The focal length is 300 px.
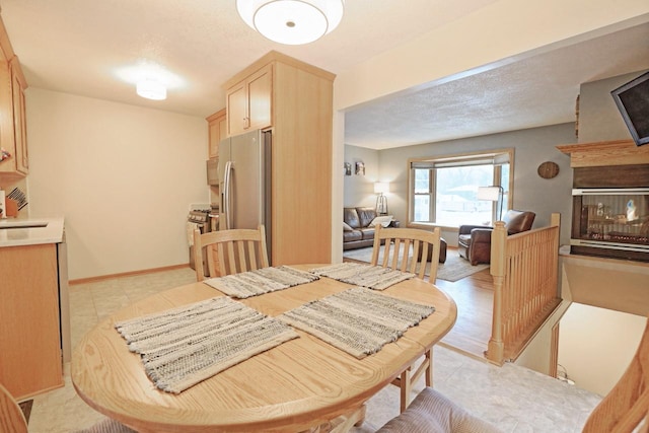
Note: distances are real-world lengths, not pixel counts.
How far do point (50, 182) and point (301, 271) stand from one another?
387 centimetres

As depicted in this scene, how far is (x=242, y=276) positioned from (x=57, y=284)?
1294mm

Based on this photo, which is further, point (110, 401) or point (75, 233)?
point (75, 233)

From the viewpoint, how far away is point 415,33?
7.46ft

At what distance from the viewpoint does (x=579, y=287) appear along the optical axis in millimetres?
3459

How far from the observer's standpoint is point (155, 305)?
109cm

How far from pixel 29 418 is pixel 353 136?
18.9ft

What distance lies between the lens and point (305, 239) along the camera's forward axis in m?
2.92

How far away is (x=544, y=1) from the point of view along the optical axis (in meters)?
1.75

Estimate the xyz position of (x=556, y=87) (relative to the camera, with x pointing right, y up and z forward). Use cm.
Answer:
(267, 149, 341)

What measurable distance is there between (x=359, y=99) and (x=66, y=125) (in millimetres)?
3624

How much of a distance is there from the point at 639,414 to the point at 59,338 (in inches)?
101

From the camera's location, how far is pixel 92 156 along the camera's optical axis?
384cm

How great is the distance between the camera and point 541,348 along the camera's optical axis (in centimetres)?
286

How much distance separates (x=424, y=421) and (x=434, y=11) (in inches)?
92.0

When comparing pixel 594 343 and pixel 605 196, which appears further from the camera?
pixel 594 343

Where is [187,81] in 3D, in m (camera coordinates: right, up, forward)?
(-1.50, 1.47, 3.21)

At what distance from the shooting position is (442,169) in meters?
7.01

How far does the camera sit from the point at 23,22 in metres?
2.16

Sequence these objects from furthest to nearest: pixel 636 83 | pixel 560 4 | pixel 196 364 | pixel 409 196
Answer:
pixel 409 196, pixel 636 83, pixel 560 4, pixel 196 364

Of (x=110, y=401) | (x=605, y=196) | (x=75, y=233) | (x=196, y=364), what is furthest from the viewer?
(x=75, y=233)

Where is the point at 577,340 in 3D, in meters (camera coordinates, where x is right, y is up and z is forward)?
(3.30, -1.61, 3.85)

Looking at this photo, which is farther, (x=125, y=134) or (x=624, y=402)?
(x=125, y=134)
